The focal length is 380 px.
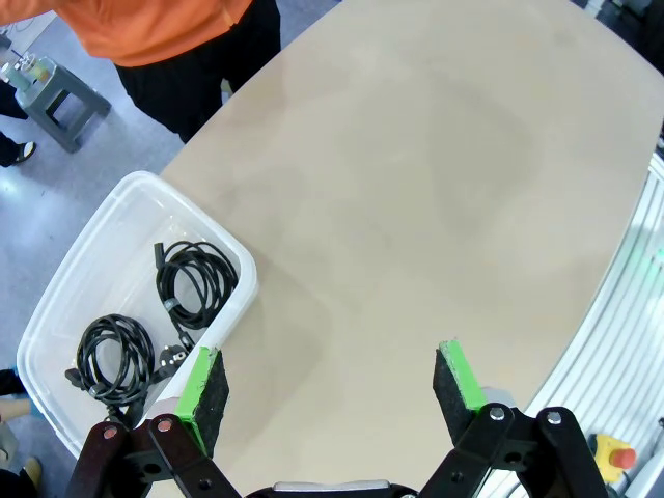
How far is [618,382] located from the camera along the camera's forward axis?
0.53m

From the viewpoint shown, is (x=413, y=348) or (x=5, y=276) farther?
(x=5, y=276)

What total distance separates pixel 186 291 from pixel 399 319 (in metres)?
0.27

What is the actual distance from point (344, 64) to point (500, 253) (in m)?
0.36

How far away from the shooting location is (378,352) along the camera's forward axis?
44.3cm

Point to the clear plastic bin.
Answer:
(115, 233)

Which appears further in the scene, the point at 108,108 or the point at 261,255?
the point at 108,108

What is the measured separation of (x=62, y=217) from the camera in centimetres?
151.6

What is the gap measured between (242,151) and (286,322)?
0.25 meters

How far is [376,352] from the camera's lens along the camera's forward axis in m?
0.44

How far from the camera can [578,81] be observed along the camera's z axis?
1.631 ft

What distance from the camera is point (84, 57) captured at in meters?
1.74

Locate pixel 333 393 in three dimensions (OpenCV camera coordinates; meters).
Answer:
(0.003, 0.167, 0.437)

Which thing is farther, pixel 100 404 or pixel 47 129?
pixel 47 129

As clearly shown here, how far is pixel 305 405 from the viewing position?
1.433ft

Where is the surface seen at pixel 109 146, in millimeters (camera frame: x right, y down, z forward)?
(-1083, -534, 1566)

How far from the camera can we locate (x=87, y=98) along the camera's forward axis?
1.46m

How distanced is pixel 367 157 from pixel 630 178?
431mm
